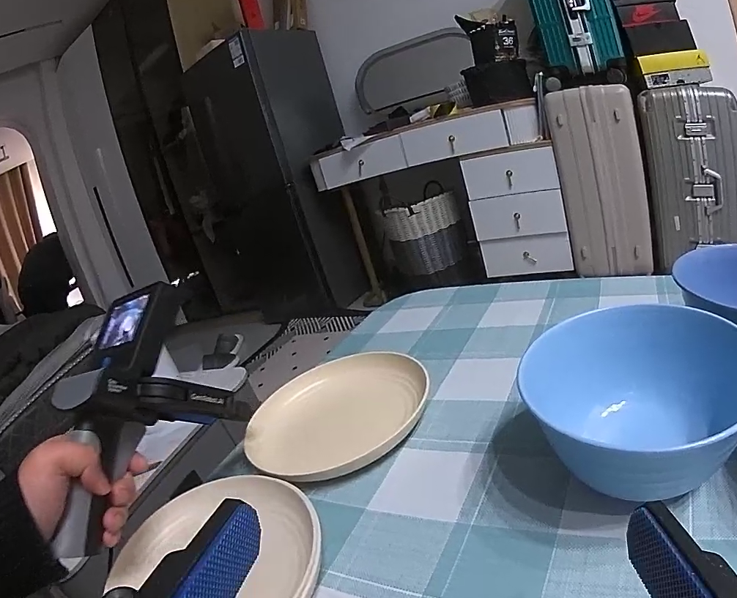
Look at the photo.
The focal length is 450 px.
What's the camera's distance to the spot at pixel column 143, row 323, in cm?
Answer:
Roughly 30.9 cm
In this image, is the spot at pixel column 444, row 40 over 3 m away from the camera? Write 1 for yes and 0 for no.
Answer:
0
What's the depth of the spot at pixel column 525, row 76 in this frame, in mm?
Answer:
Roughly 1403 mm
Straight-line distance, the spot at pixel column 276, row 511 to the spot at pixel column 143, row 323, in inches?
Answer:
Roughly 7.2 in
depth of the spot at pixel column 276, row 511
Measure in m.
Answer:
Roughly 0.333 m
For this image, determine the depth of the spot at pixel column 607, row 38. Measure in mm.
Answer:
Roughly 1160 mm
